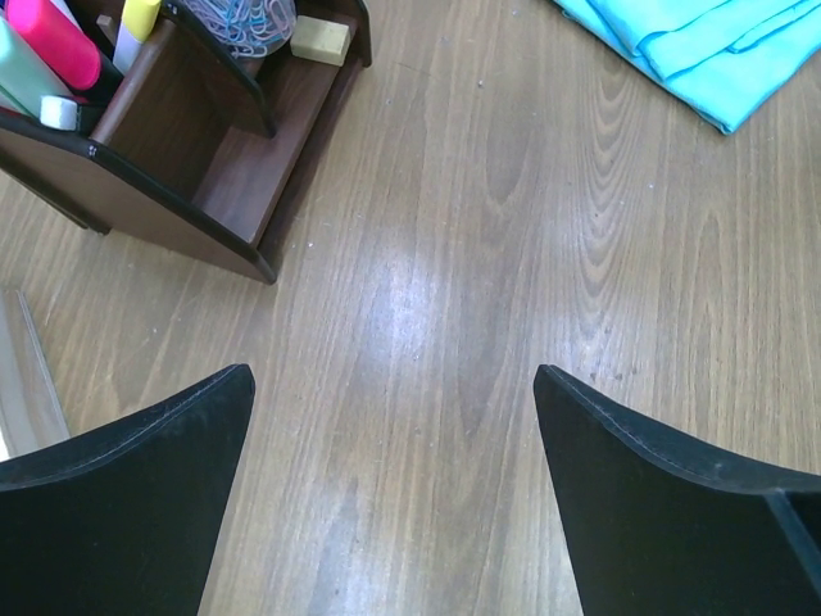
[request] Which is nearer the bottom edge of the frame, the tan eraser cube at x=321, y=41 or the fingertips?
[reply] The fingertips are nearer the bottom of the frame than the tan eraser cube at x=321, y=41.
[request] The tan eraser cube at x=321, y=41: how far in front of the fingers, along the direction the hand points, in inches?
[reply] 9.5 in ahead.
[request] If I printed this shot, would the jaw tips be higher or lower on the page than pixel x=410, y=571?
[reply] In the shot, the jaw tips appear higher than pixel x=410, y=571.
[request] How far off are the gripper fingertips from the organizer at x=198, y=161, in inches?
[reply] It measures 8.2 in.
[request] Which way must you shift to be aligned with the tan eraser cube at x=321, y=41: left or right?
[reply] From what I can see, left.
